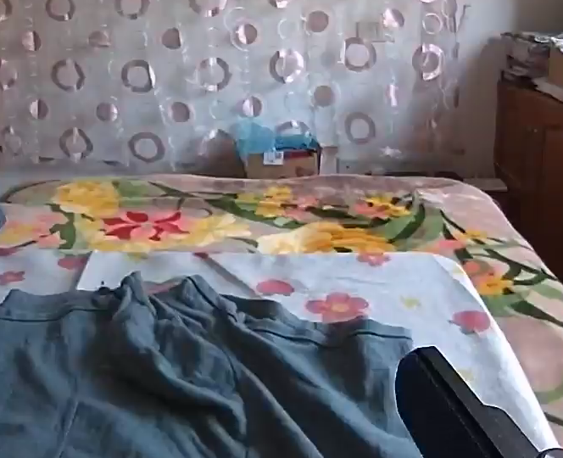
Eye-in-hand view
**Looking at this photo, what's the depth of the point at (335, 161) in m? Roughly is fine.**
2.4

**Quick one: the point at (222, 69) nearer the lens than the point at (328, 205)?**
no

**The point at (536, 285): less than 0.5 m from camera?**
no

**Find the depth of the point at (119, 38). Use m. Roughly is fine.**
2.1

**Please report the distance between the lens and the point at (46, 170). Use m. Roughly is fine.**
2.3

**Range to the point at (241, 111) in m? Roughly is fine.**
2.3

